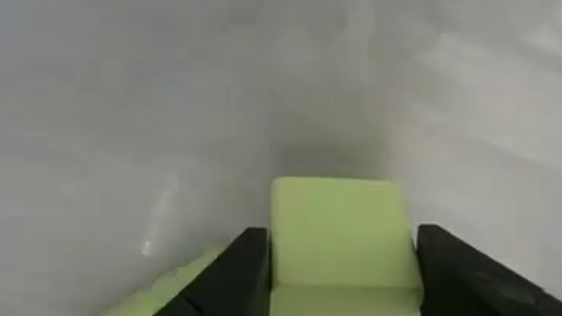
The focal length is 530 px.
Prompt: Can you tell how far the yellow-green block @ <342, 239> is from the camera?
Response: roughly 104 mm

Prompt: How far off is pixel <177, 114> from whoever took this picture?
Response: roughly 125 mm

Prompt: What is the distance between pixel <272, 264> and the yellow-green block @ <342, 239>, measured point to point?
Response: roughly 15 mm

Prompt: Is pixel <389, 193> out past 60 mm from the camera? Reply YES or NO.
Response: YES

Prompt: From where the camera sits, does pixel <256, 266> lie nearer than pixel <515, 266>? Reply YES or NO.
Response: YES

